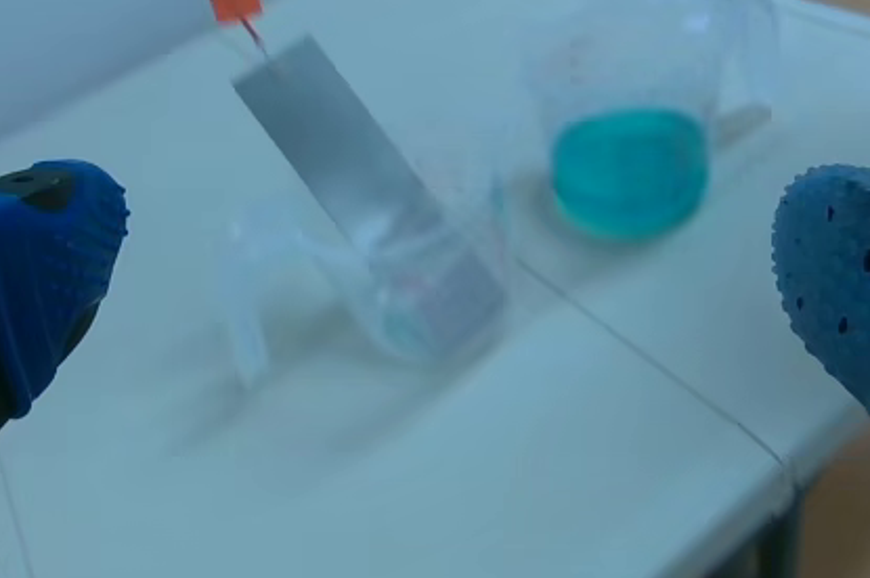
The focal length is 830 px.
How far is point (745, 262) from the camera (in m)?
0.367
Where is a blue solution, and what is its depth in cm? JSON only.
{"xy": [627, 166], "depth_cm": 38.1}
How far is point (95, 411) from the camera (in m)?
0.392
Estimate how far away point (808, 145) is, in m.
0.414
